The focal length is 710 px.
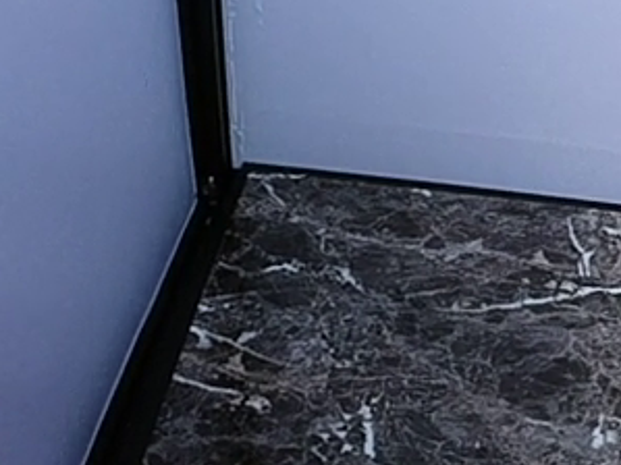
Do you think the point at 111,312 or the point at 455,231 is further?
the point at 455,231

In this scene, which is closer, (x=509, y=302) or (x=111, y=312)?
(x=111, y=312)

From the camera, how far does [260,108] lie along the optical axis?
2.049 ft

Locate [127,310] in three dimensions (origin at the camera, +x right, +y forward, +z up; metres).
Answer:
(-0.126, 0.479, -0.054)

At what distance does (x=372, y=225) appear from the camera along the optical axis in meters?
0.574

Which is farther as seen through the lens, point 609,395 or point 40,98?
point 609,395

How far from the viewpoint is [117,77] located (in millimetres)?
435

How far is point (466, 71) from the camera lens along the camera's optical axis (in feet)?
1.860

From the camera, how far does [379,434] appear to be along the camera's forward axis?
1.396 feet

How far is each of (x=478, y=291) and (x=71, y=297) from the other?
0.949ft

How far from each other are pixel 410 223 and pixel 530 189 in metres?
0.135

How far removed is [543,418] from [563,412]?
1.5 cm

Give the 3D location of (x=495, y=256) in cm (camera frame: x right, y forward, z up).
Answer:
(14.5, 54.6, -1.9)

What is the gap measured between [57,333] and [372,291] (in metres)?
0.235

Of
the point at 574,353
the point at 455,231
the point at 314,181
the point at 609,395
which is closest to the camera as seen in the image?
the point at 609,395

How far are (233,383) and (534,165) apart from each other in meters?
0.333

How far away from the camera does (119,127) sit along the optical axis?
449 millimetres

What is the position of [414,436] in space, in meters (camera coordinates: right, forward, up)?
(0.064, 0.424, -0.126)

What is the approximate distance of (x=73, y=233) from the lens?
39.0 centimetres

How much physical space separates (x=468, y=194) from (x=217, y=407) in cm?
29.3

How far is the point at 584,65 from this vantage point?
54.2 centimetres

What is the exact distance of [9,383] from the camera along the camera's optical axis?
0.326 metres

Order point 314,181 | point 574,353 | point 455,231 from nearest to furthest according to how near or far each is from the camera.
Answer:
point 574,353
point 455,231
point 314,181
